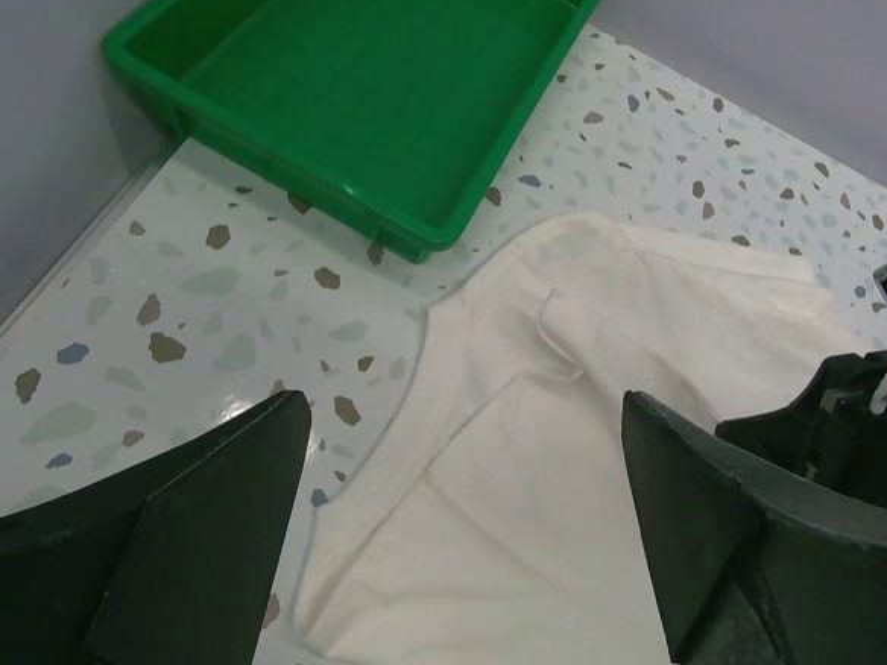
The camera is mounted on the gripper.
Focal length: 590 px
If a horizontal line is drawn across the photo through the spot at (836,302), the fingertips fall below it.
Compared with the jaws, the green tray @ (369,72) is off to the left.
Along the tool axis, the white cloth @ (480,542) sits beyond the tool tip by 0.052 metres.
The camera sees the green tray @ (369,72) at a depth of 0.481 metres.
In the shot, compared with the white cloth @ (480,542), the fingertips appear higher.
